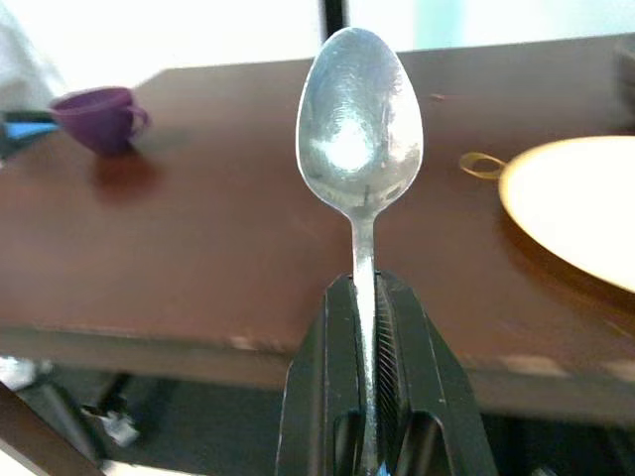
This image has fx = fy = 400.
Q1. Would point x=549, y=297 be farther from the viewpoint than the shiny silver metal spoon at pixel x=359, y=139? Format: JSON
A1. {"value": true}

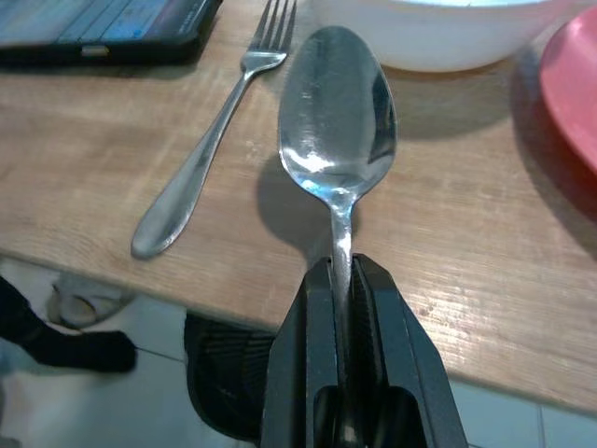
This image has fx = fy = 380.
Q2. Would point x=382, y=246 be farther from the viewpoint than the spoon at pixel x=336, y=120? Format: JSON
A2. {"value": true}

